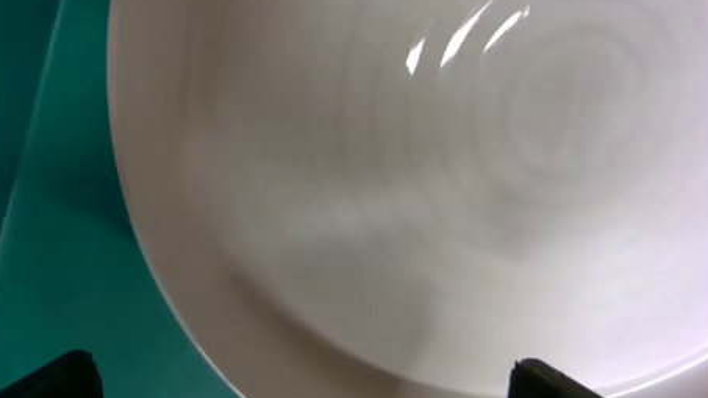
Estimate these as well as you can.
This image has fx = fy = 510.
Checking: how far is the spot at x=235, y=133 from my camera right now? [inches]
4.2 in.
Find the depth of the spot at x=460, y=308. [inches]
5.0 in.
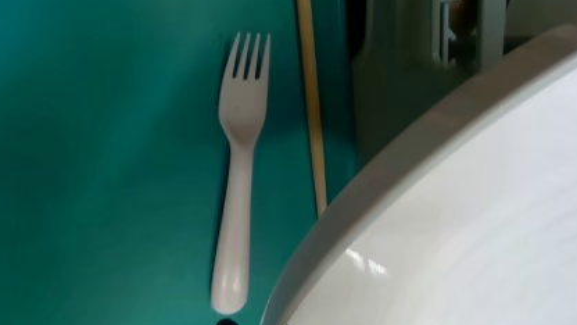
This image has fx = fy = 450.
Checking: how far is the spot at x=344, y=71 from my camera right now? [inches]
9.5 in.
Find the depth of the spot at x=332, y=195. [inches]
10.6 in.
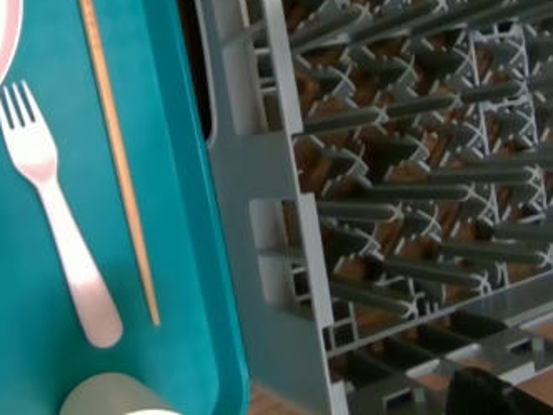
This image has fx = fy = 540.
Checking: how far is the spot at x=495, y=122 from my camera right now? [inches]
17.5 in.
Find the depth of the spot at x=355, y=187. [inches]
15.3 in.
